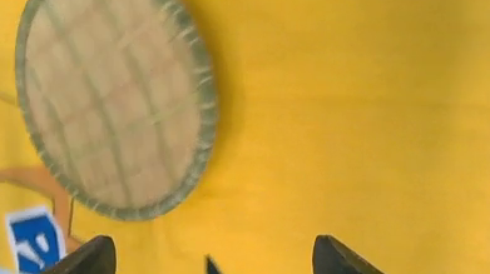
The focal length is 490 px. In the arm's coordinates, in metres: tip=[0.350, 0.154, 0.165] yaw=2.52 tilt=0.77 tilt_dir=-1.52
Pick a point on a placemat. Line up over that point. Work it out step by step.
Placemat: pixel (389, 121)
Where the gripper would land: (352, 148)
Offset right in the image ≈ 0.018 m
Offset up in the image ≈ 0.016 m
Image right, in the arm's axes = (cos(yaw), sin(yaw)) = (cos(2.52), sin(2.52)) = (-0.813, 0.582)
Image up, in the arm's axes = (-sin(yaw), cos(yaw)) = (-0.582, -0.813)
Move = offset right × image right + offset up × image up = 0.018 × (-0.813, 0.582) + 0.016 × (-0.582, -0.813) = (-0.024, -0.003) m
New position = tip + move = (0.350, 0.154) + (-0.024, -0.003) = (0.326, 0.151) m
Distance to move = √((-0.024)² + (-0.003)²) = 0.024 m
Lined up before the move (within 0.02 m)? 0.024 ≥ 0.02, so no
